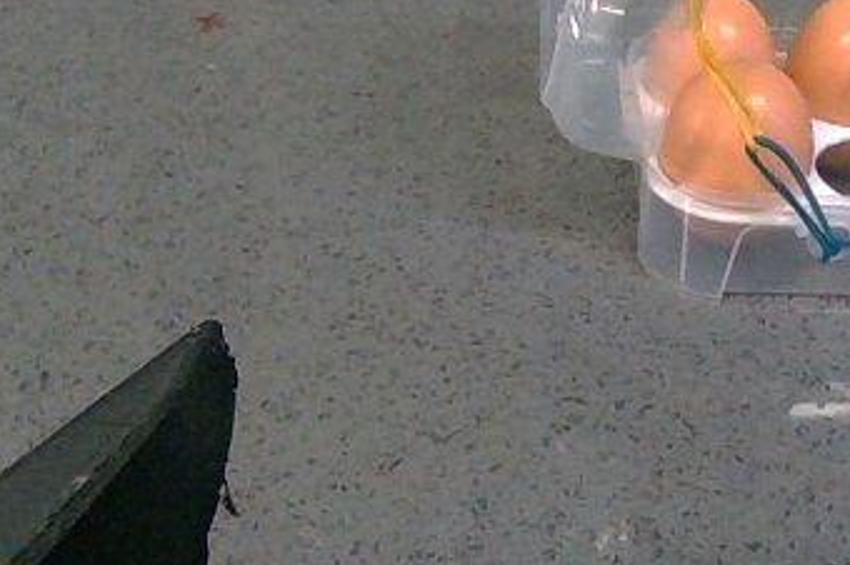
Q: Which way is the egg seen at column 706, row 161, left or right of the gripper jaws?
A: Right
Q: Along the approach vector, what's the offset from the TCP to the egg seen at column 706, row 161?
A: 148 millimeters
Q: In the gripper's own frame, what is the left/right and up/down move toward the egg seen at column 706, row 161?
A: 32 millimeters right, then 64 millimeters down
